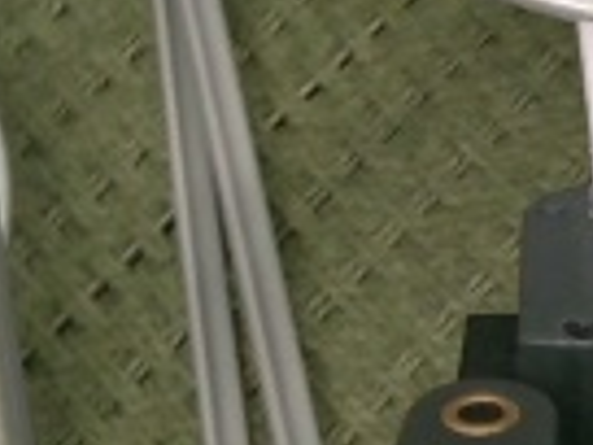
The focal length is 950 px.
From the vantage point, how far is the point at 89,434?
0.251m

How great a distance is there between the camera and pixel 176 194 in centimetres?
26.3

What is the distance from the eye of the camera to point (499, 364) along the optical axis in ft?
0.280

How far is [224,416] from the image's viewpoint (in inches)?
9.58

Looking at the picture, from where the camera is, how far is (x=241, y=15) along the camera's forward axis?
277 millimetres

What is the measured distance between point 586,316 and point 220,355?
0.582 ft

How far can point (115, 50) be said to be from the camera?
28.2cm

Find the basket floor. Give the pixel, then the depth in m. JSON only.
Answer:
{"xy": [385, 124], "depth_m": 0.258}

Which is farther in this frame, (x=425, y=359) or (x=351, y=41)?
(x=351, y=41)

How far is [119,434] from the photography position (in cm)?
24.9

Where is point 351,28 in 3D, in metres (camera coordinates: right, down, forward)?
(0.016, -0.054, 0.268)

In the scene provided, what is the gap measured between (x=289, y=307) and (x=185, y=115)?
0.203 ft

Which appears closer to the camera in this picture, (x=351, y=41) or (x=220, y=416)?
(x=220, y=416)

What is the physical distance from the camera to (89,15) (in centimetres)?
28.8

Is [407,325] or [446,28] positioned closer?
[407,325]

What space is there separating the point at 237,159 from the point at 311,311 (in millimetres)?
46

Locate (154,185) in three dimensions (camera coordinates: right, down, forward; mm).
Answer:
(-35, -10, 267)

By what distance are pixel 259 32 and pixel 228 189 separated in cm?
4.8
